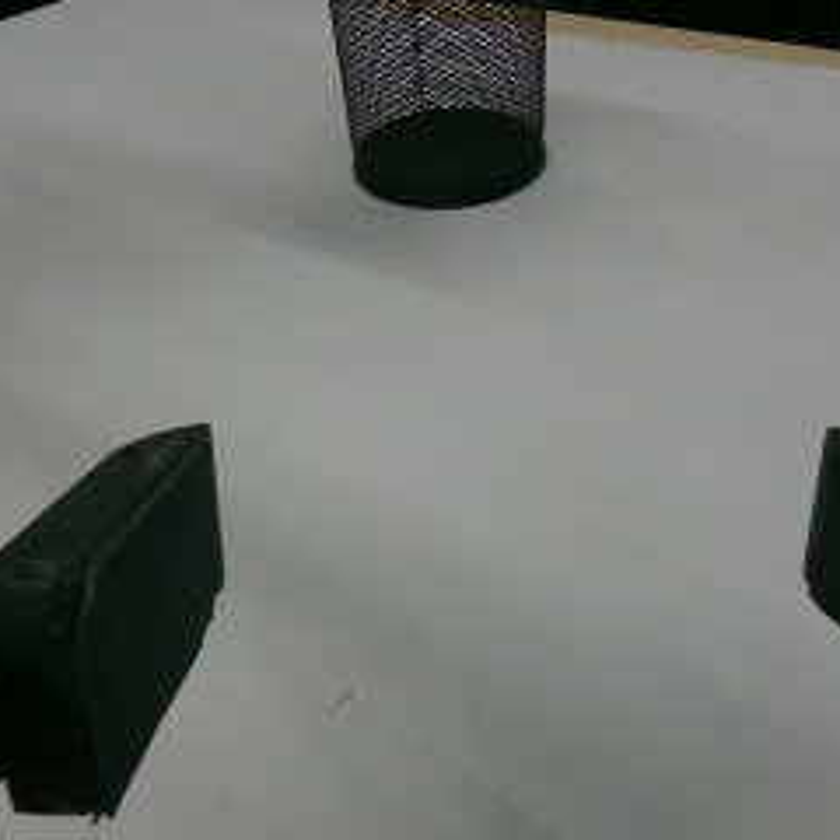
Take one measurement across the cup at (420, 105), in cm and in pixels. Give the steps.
Real span: about 7.5 cm
Edges: (348, 105), (544, 105)
Span in pixels = 544 - 348 = 196 px
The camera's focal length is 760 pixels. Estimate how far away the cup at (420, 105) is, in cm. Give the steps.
Depth = focal length * real span / span in pixels = 760 * 7.5 / 196 = 29.1 cm
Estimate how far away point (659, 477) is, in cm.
19.5
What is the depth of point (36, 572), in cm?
6.2
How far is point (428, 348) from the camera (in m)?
0.24
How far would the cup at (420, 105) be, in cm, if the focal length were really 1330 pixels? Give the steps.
Depth = focal length * real span / span in pixels = 1330 * 7.5 / 196 = 50.9 cm
